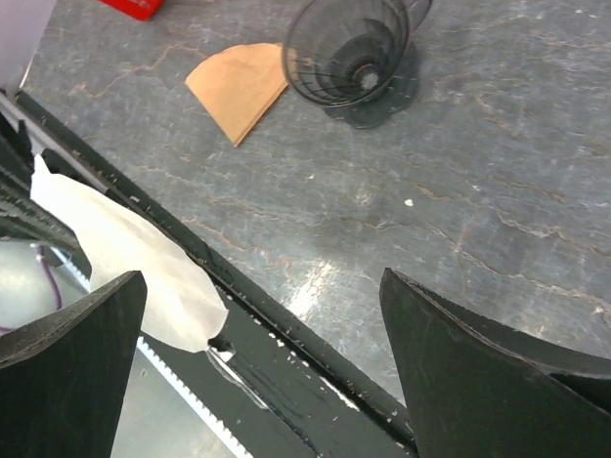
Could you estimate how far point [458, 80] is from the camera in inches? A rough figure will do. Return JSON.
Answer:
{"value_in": 15}
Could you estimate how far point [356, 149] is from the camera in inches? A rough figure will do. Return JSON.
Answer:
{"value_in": 16}
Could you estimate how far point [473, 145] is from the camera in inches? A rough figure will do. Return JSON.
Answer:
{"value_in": 14}
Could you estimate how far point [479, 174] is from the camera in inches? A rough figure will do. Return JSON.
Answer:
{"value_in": 14}
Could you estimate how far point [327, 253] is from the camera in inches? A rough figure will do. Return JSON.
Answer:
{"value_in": 16}
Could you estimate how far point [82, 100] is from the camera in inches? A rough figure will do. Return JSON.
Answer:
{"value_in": 23}
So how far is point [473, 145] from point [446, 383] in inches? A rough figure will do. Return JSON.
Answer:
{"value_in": 12}
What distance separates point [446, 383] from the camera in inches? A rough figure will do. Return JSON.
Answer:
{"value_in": 4}
